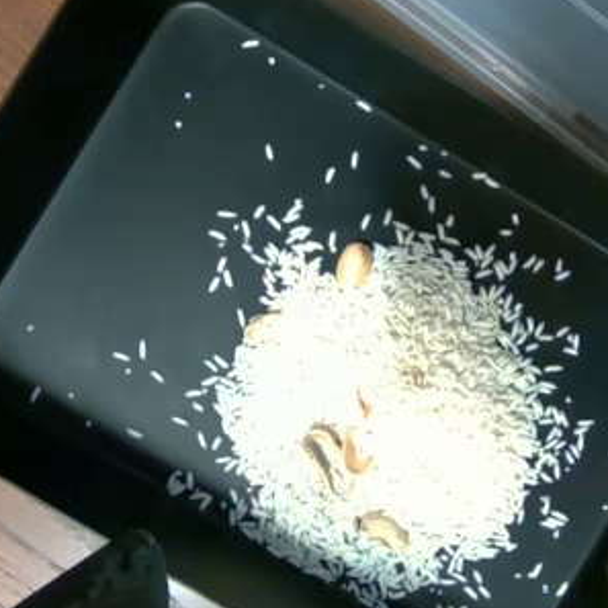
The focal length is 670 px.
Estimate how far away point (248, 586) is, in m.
0.235
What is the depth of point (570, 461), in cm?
25.8
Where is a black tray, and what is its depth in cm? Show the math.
Position in the image: (121, 193)
Edge pixels: (191, 584), (477, 104)
Apparent size = sqrt((477 - 191)^2 + (584 - 104)^2) = 559 px
Actual size: about 19.2 cm
Distance from the camera = focal length * actual size / apparent size = 670 * 19.2 / 559 = 23.0 cm
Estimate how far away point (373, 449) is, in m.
0.251
